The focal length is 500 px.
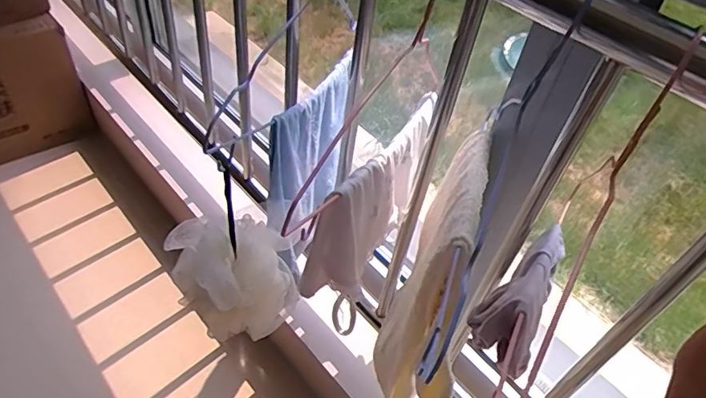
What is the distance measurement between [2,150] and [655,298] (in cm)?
146.5

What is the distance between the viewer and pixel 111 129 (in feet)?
4.46

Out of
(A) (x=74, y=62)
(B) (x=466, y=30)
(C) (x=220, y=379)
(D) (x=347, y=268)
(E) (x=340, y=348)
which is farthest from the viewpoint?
(A) (x=74, y=62)

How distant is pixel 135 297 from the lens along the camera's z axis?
3.475 ft

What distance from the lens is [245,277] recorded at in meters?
0.54

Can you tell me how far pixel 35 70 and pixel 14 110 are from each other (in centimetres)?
11.9

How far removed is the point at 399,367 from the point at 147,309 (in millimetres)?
647

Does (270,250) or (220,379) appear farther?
(220,379)

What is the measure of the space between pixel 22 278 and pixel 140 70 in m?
0.72

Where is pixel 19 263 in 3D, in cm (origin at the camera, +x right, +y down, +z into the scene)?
(-92.9, 18.0, 137.7)

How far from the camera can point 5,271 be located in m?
1.38

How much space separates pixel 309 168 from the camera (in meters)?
0.67

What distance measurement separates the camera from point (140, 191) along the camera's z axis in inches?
57.33

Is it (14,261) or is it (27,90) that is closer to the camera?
(27,90)

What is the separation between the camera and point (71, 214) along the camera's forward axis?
122.1cm

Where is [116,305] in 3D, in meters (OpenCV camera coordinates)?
(-0.499, 0.225, 1.043)

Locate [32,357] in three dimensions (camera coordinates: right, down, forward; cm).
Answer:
(-90.8, 44.9, 139.6)

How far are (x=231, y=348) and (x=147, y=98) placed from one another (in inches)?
32.62

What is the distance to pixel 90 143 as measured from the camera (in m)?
1.40

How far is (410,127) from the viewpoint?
0.62m

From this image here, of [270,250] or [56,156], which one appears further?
[56,156]

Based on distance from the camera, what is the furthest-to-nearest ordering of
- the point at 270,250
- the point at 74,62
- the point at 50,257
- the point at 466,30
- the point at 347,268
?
the point at 74,62, the point at 50,257, the point at 270,250, the point at 347,268, the point at 466,30

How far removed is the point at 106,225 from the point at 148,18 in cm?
52.9
